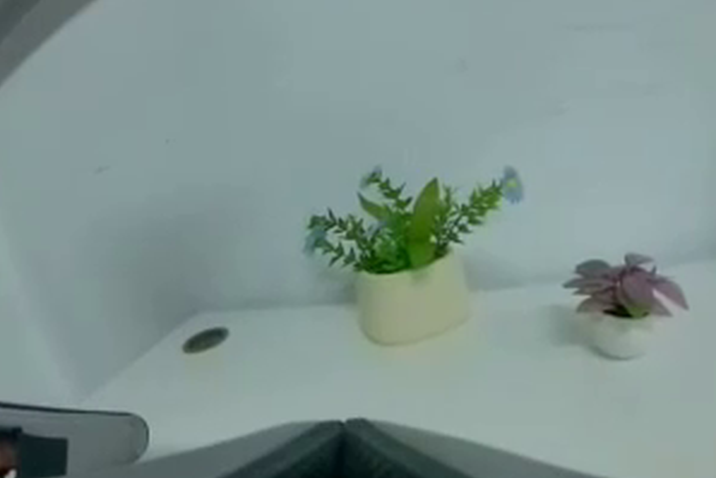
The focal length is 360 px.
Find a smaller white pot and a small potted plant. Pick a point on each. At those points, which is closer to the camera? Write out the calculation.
Smaller white pot: at (613, 337), depth: about 24.1 cm
Small potted plant: at (402, 243), depth: about 36.5 cm
Depths: 24.1 < 36.5
Closer: smaller white pot
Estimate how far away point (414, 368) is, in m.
0.32
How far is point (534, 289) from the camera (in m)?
0.40
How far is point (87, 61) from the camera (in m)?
0.52
